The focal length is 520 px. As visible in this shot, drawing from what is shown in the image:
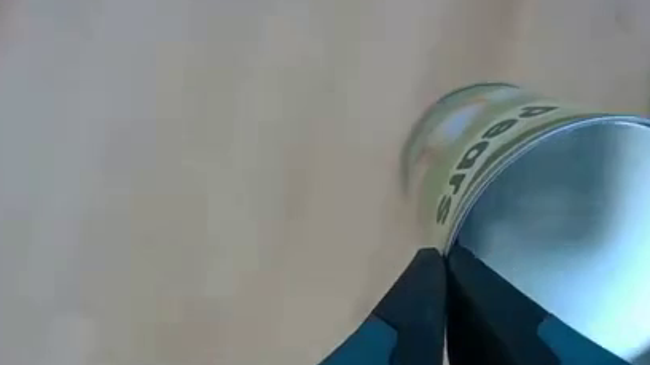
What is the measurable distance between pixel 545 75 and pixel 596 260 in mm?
202

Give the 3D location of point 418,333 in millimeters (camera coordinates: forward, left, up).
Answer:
(67, -12, -20)

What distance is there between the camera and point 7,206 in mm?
312

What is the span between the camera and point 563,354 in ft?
0.194

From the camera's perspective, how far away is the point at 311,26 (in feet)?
0.999

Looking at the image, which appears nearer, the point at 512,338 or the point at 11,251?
the point at 512,338

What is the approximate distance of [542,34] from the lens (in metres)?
0.297

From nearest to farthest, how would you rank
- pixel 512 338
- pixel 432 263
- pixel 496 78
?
pixel 512 338
pixel 432 263
pixel 496 78

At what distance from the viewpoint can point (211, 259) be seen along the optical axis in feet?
1.002

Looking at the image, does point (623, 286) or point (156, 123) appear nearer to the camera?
point (623, 286)

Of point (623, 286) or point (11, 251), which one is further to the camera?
point (11, 251)

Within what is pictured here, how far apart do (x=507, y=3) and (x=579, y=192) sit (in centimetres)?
21.1

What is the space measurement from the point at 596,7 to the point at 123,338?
0.341m

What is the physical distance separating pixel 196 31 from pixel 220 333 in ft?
0.573

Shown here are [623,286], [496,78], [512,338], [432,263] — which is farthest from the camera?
[496,78]

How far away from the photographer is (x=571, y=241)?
12.6 cm

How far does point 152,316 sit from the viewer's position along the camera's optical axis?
30.6 cm

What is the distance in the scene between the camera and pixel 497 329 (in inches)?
2.63

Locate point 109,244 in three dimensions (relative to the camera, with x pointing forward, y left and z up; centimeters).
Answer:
(30.9, 12.1, -3.5)

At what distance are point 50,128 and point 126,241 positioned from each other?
77 mm

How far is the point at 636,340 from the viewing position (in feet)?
0.408

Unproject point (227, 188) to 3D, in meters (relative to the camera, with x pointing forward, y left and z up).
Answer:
(0.306, 0.055, -0.004)

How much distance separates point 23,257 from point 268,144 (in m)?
0.151
